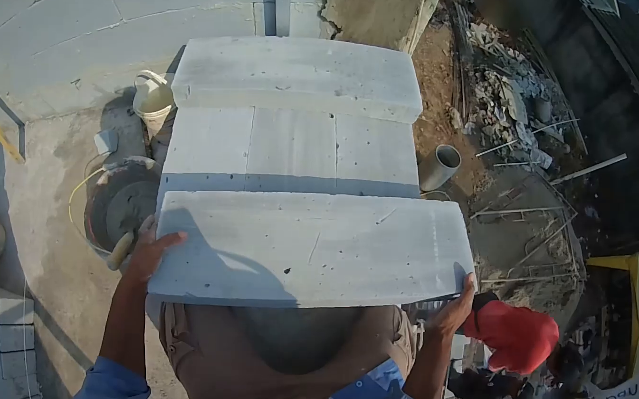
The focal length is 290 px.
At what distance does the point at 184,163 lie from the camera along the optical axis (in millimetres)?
606

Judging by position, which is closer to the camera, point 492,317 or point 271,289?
point 271,289

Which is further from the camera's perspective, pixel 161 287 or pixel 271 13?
pixel 271 13

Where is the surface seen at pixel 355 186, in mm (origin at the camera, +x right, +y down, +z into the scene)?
(79, -29, 635)

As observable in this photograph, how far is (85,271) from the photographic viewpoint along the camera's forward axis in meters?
0.713

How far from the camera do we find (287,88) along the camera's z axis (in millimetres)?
617

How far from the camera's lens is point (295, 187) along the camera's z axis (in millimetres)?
617

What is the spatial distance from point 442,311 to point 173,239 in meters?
0.484

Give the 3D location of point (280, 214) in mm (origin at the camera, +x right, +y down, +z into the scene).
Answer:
(-67, 27, 506)

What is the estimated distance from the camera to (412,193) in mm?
659

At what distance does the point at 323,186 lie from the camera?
0.625m

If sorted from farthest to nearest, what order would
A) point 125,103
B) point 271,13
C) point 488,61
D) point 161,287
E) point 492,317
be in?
point 488,61 → point 492,317 → point 125,103 → point 271,13 → point 161,287

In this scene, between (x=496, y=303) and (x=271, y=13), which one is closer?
(x=271, y=13)

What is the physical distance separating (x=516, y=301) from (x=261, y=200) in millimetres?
4574

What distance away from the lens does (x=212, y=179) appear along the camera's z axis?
608mm

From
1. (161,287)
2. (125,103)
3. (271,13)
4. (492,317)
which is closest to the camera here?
(161,287)

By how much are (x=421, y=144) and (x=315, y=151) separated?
4.436 m

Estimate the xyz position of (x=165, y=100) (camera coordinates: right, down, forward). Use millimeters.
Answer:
(-498, -343, 832)

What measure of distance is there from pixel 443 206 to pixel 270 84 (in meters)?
0.452

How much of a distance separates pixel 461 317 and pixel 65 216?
47.80 inches

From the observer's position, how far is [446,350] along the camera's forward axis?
0.440m

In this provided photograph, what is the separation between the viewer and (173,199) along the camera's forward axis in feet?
1.579

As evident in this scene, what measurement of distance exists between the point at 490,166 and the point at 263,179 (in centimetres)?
506.8
